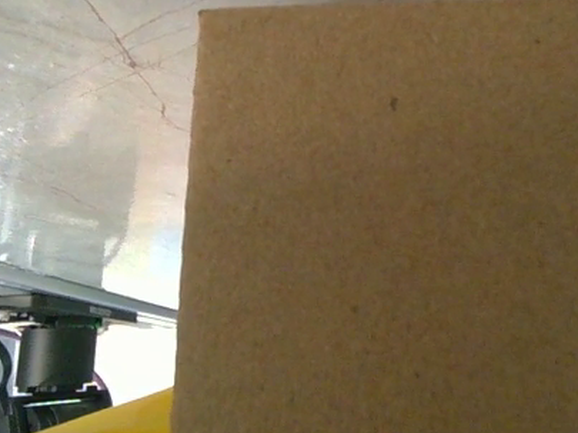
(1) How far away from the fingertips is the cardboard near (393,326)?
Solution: About 0.04 m
